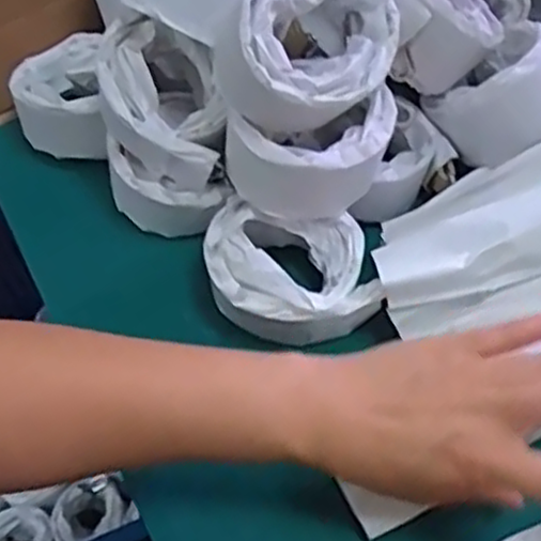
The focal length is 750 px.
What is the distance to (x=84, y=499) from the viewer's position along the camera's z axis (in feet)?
3.519

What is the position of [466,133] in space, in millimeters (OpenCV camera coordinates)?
(128, -90, 487)

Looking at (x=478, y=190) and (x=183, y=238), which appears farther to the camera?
(x=183, y=238)

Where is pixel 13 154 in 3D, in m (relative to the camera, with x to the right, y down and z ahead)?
(-0.200, -0.090, 0.578)

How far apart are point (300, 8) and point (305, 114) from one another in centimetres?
5.9

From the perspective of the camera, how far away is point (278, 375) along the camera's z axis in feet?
1.159

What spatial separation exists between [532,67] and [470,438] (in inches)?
9.40

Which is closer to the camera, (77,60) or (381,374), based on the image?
(381,374)

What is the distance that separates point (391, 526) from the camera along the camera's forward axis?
0.406 metres

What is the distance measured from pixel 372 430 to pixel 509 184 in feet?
0.578

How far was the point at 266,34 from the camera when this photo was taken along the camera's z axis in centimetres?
38.2

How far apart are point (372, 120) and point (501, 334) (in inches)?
5.91

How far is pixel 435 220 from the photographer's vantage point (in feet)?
1.441

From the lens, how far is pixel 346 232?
0.459 metres

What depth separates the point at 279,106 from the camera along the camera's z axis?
42.0 centimetres

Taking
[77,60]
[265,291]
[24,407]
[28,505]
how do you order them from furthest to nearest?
[28,505], [77,60], [265,291], [24,407]

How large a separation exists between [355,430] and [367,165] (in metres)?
0.177

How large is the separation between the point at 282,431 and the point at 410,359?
0.070 m

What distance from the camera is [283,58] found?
15.16 inches

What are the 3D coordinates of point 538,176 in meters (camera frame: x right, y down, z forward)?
(0.154, -0.054, 0.429)

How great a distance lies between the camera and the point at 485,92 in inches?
18.34

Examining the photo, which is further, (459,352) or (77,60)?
(77,60)

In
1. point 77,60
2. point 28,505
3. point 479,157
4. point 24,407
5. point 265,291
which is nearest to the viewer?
point 24,407
